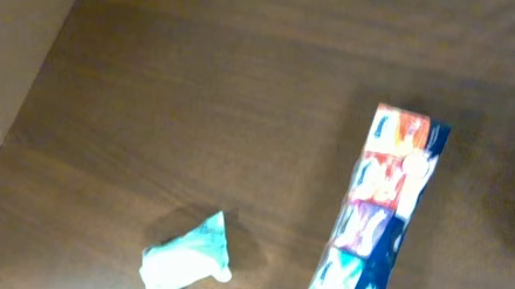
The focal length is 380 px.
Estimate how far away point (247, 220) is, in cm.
47.2
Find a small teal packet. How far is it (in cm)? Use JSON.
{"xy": [182, 261], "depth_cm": 44.0}
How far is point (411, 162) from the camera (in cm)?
37.9
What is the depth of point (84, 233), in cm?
53.1
